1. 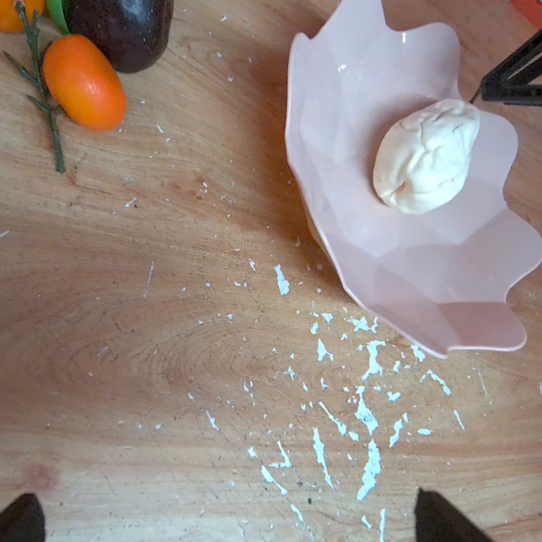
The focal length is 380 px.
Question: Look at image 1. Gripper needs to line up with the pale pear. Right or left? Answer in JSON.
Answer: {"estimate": "right"}

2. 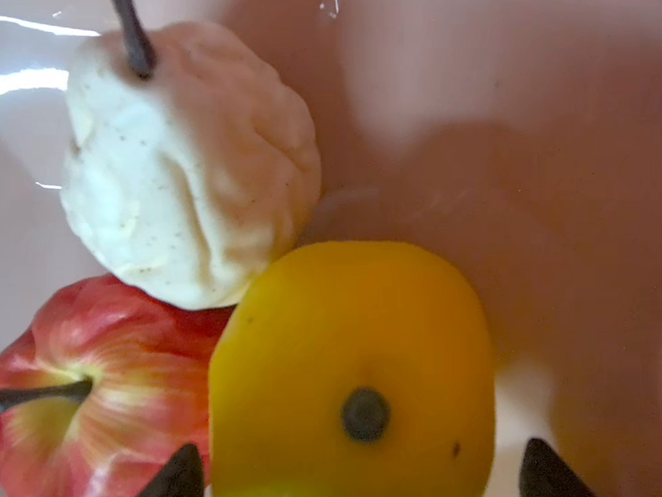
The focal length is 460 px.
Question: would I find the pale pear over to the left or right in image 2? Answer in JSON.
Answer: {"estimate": "left"}

